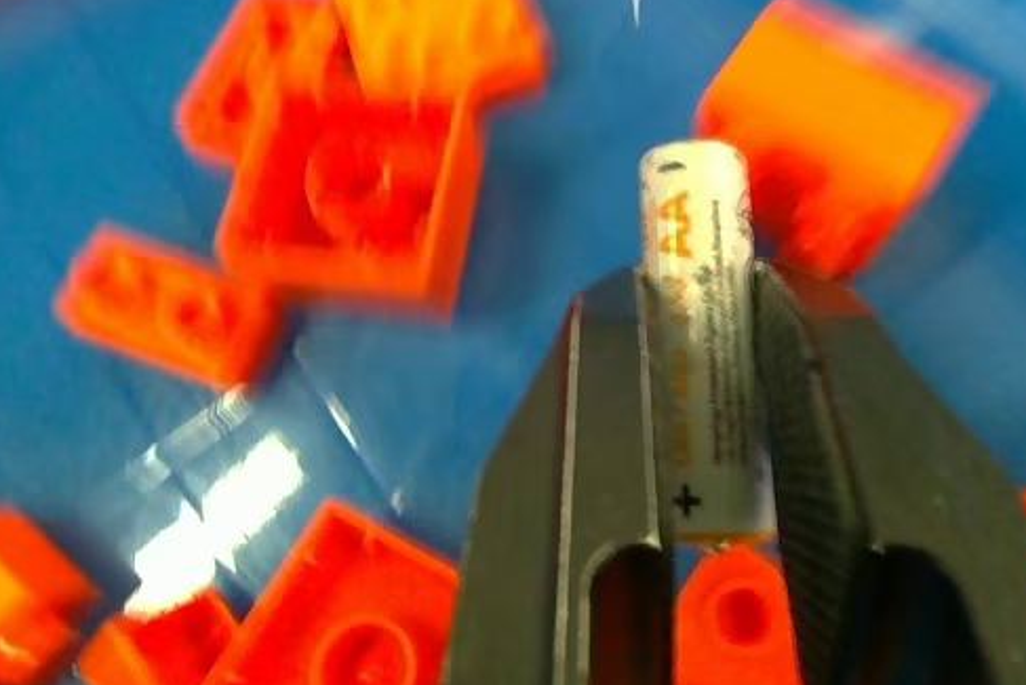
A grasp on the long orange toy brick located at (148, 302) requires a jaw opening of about 2 cm.
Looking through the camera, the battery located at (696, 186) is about 10 cm away.
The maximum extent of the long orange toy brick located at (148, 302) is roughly 4 cm.
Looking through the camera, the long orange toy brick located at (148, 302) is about 14 cm away.
